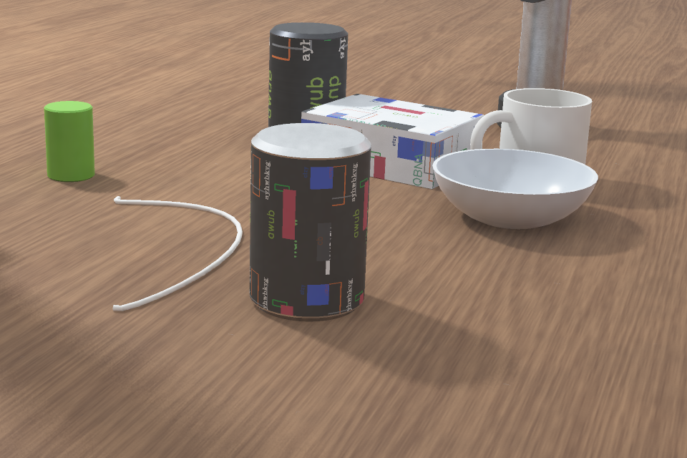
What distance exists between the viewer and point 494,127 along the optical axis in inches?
48.29

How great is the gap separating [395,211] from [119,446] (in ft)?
1.370

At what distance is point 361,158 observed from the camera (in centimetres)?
70.9

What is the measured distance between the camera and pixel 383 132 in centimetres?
101.7

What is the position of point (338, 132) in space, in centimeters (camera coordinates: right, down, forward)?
(-0.3, -6.0, 73.6)

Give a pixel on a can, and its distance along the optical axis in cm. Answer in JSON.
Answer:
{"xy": [305, 69], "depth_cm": 108.6}

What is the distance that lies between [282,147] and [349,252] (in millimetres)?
79

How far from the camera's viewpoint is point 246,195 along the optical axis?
97.4cm

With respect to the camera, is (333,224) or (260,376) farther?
(333,224)

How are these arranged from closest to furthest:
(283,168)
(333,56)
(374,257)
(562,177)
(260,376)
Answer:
1. (260,376)
2. (283,168)
3. (374,257)
4. (562,177)
5. (333,56)

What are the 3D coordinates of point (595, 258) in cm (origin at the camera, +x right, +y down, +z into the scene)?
(18.4, 2.2, 85.8)

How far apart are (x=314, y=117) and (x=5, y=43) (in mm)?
694

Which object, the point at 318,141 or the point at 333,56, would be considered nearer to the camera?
the point at 318,141

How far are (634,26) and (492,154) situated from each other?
1.032 m

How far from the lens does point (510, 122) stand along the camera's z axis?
1002 millimetres

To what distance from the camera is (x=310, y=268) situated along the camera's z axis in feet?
2.344

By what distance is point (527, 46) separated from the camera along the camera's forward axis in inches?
46.69

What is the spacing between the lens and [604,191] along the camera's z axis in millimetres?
1021
